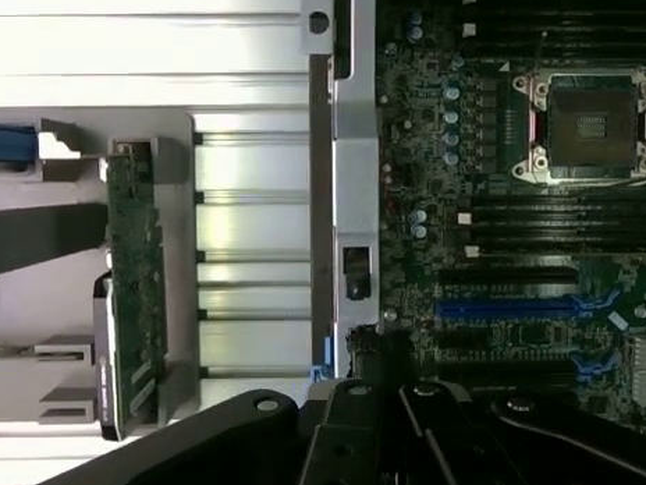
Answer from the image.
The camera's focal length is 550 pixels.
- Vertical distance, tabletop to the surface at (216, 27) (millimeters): 0
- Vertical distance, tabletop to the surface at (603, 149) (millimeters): 16
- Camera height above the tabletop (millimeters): 369
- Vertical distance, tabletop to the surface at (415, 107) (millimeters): 16
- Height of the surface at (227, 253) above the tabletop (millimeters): 0
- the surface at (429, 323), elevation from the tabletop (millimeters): 18
